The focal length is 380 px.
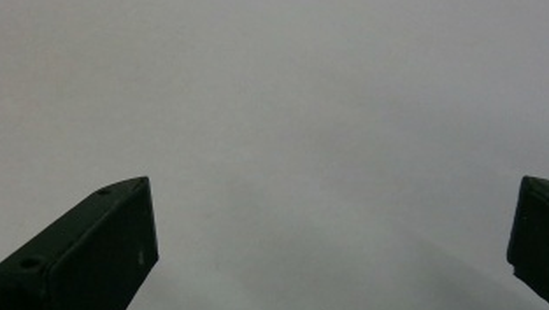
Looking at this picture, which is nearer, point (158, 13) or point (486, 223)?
point (486, 223)

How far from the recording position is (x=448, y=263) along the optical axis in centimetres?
11.6

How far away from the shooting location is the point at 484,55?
0.166 m

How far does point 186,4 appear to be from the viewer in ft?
0.689

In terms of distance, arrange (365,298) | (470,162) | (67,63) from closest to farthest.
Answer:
(365,298) → (470,162) → (67,63)

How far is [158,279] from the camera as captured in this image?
0.124m

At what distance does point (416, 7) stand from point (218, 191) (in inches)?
5.36

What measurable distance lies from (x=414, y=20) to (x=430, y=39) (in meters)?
0.016

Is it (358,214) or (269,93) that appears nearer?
(358,214)

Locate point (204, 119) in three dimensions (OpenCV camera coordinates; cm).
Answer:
(-2.9, -1.4, 16.1)

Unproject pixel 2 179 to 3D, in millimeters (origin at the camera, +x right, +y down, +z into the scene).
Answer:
(-106, 10, 154)

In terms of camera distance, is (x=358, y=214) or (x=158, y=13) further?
(x=158, y=13)

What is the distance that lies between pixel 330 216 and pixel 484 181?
0.057 metres

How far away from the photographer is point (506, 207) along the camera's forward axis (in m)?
0.124

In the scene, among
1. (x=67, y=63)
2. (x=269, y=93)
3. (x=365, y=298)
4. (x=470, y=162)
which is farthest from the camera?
(x=67, y=63)

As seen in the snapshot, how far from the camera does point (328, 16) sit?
0.192 m

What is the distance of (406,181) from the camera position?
134mm

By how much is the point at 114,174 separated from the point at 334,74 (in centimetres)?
9.9

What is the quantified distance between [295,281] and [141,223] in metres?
0.055

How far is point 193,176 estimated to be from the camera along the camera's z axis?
0.146 metres

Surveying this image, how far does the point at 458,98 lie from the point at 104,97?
0.153 m

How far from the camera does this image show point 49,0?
0.225m

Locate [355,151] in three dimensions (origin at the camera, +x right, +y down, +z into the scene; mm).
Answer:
(31, -1, 144)
